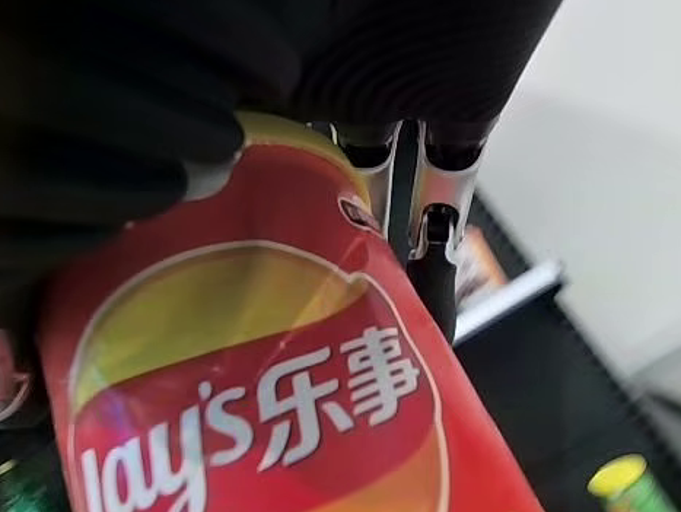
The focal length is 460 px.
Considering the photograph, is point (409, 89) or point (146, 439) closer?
point (146, 439)

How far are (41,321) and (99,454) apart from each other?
0.084 ft

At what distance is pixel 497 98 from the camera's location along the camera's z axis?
89mm

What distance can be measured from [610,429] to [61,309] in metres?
0.822

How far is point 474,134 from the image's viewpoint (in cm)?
10.4

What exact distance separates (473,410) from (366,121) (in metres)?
0.058

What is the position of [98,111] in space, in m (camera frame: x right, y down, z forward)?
(-0.027, -0.016, 0.053)

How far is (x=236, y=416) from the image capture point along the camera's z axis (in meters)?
0.066

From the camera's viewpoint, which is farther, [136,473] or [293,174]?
[293,174]

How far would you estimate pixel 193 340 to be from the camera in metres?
0.071

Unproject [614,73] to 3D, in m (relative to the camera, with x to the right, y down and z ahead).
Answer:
(0.458, -0.303, 0.780)

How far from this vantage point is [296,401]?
69mm

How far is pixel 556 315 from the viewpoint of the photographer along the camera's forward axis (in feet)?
2.422

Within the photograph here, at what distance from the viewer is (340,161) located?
0.097 meters

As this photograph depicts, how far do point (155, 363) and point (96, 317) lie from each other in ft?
0.042

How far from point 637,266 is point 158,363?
34.02 inches

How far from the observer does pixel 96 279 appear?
0.239 feet

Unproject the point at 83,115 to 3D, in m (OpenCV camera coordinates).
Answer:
(-0.028, -0.015, 0.053)

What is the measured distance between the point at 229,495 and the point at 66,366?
1.27 inches

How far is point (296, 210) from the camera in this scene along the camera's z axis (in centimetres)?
8.0
